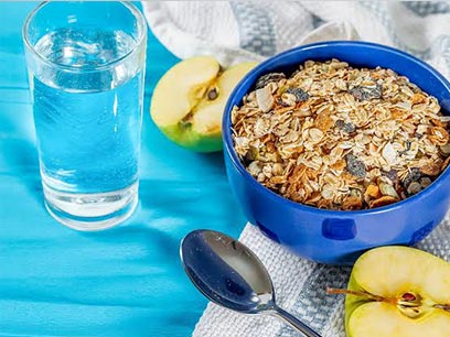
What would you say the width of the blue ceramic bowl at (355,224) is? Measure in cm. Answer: Approximately 13.1cm.
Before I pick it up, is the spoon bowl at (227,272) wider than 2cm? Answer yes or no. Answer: Yes.
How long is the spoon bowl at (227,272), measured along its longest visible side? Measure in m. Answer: 0.063m, roughly.
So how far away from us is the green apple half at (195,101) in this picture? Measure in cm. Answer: Roughly 106.0cm from the viewpoint.
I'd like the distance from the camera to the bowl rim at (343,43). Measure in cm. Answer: The camera is 103.4cm from the bowl rim at (343,43).
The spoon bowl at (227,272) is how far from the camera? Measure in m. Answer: Maybe 0.978m.
